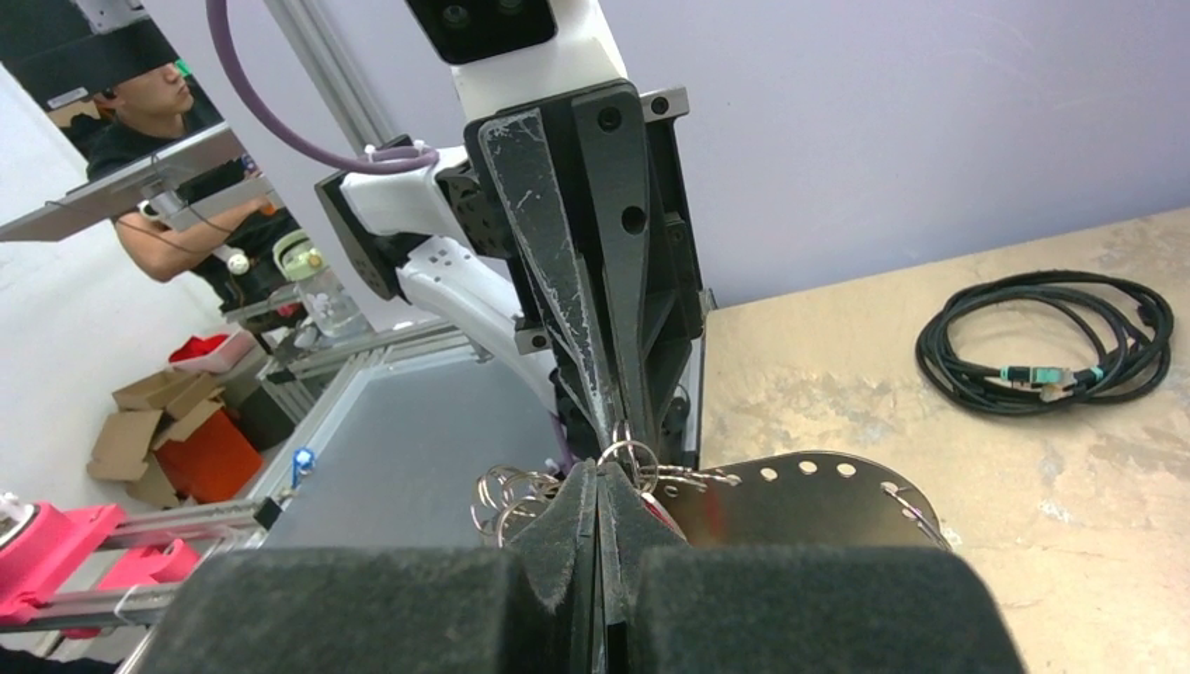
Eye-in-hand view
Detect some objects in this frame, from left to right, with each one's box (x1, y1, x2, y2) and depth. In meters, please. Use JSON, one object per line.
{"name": "pink plastic bracket", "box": [0, 503, 126, 625], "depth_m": 0.734}
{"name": "cardboard box", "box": [87, 372, 223, 507], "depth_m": 2.156}
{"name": "orange box", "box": [154, 409, 262, 503], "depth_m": 2.270}
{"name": "red and white container", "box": [170, 330, 255, 375], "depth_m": 2.412}
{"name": "clear plastic bottle", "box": [274, 232, 370, 340], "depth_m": 1.137}
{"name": "dark metal plate", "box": [655, 452, 947, 548], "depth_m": 0.151}
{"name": "coiled black cable", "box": [915, 271, 1175, 416], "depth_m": 0.438}

